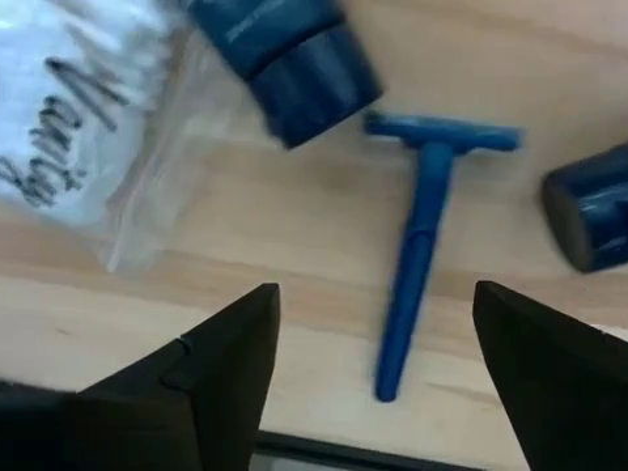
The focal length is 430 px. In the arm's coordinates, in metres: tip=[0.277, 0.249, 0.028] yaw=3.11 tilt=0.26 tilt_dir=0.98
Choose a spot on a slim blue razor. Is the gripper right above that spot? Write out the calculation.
Slim blue razor: pixel (416, 249)
Where the gripper would land: (396, 231)
Offset right in the picture ≈ 0.006 m
Offset up in the picture ≈ -0.004 m
Picture right, in the arm's axes = (cos(yaw), sin(yaw)) = (cos(3.11), sin(3.11)) = (-1.000, 0.032)
Picture up, in the arm's axes = (-sin(yaw), cos(yaw)) = (-0.032, -1.000)
Move = offset right · picture right + offset up · picture up = 0.006 · (-1.000, 0.032) + (-0.004) · (-0.032, -1.000) = (-0.006, 0.004) m
Goal = tip + move = (0.277, 0.249) + (-0.006, 0.004) = (0.271, 0.253) m
Length of the move = √((-0.006)² + 0.004²) = 0.007 m
Lined up (within 0.02 m)? 0.007 < 0.02, so yes
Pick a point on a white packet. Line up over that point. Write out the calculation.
White packet: pixel (35, 118)
Where the gripper would land: (396, 231)
Offset right in the picture ≈ -0.090 m
Offset up in the picture ≈ 0.041 m
Picture right, in the arm's axes = (cos(yaw), sin(yaw)) = (cos(3.11), sin(3.11)) = (-1.000, 0.032)
Picture up, in the arm's axes = (-sin(yaw), cos(yaw)) = (-0.032, -1.000)
Move = offset right · picture right + offset up · picture up = -0.090 · (-1.000, 0.032) + 0.041 · (-0.032, -1.000) = (0.089, -0.044) m
Goal = tip + move = (0.277, 0.249) + (0.089, -0.044) = (0.366, 0.205) m
Length of the move = √(0.089² + (-0.044)²) = 0.099 m
Already lined up (within 0.02 m)? 0.099 ≥ 0.02, so no
